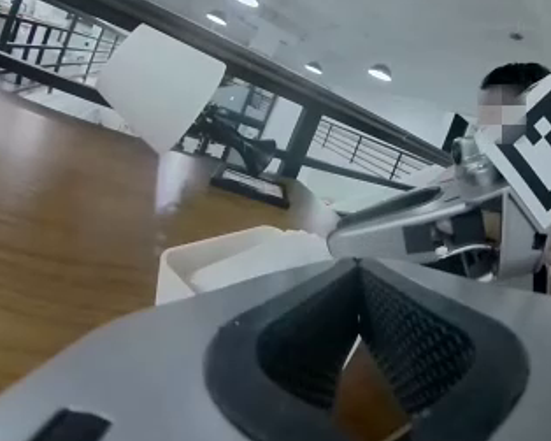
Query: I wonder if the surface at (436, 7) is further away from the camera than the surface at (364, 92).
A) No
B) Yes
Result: A) No
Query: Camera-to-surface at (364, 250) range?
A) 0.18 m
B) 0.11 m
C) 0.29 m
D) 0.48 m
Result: A) 0.18 m
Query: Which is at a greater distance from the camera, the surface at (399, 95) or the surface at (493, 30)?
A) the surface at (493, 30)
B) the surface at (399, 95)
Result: B) the surface at (399, 95)
